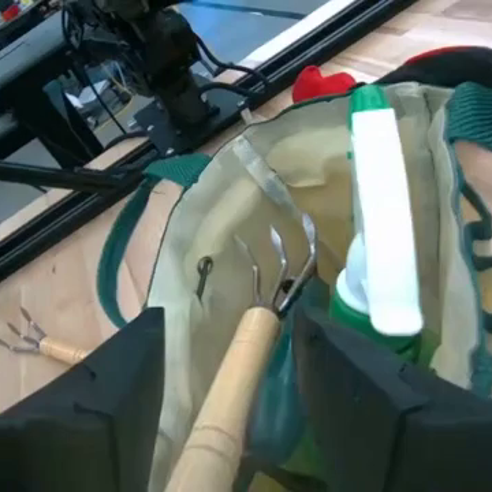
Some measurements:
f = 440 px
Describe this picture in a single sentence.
A robot's dark gripper fingers are over an open cream and green fabric bag that holds a wooden-handled three-pronged hand tool and a green and white spray bottle, with another pronged tool lying outside it.

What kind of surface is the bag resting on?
It is resting on a light wooden tabletop.

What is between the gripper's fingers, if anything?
A wooden-handled pronged hand tool

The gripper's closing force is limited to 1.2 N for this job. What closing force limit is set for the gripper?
The closing force is limited to 1.2 N.

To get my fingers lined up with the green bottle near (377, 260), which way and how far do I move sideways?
Right by 1.8 in

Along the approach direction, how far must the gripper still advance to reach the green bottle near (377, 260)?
1.1 in

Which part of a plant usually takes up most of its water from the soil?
The roots take up most of a plant's water.

